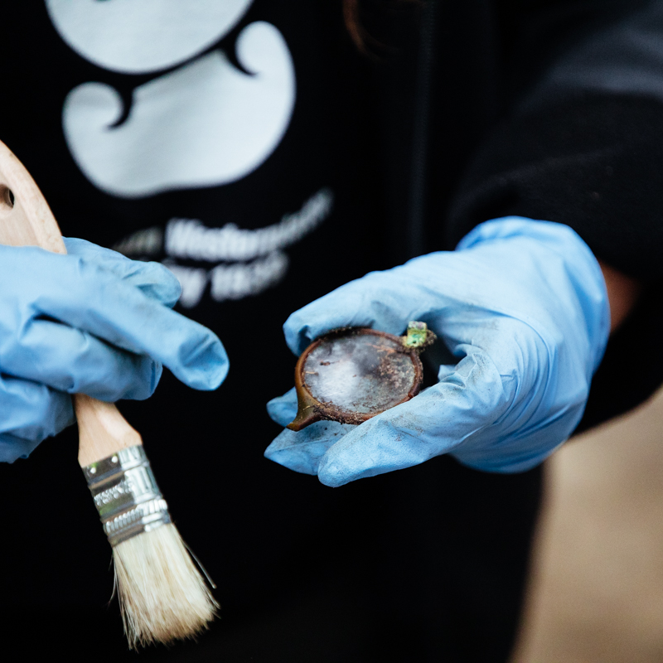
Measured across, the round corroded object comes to 1.7in.
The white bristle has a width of 1.4in.
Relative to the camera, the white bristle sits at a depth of 11.8in.
